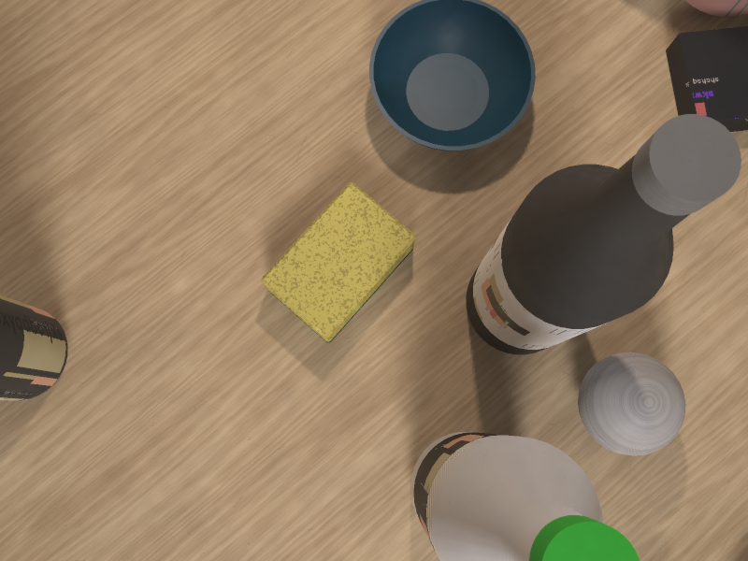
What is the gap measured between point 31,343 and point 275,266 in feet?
0.53

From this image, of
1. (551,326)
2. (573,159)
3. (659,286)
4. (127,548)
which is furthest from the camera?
(573,159)

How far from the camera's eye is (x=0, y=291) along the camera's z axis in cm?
54.4

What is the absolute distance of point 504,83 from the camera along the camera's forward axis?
561mm

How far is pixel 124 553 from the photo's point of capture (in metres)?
0.51

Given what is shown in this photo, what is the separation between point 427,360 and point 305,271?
0.11m

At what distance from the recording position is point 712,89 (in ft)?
1.79

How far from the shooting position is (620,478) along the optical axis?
522mm

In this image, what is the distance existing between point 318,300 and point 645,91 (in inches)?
11.64

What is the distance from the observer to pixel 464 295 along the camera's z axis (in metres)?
0.55

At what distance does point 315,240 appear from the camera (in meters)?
0.52

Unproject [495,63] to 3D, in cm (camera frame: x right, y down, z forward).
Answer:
(9.0, -16.2, 56.6)

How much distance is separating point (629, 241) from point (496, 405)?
0.25m

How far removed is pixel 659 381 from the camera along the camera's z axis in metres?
0.47

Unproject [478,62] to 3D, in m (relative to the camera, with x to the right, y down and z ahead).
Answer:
(0.078, -0.164, 0.572)

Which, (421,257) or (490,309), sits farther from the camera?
(421,257)
